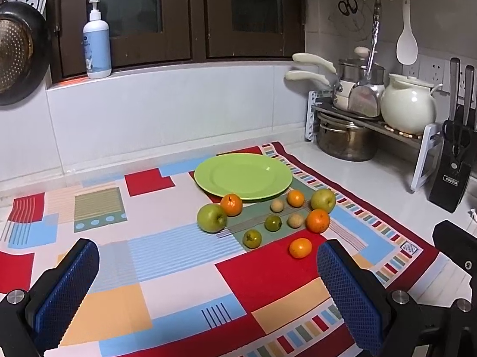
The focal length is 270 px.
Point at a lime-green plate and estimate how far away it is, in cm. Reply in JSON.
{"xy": [247, 175], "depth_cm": 61.7}
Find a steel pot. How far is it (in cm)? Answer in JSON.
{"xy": [341, 138], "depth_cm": 66.5}
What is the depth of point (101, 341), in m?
0.248
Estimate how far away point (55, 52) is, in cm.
51.7
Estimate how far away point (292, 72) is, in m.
0.686
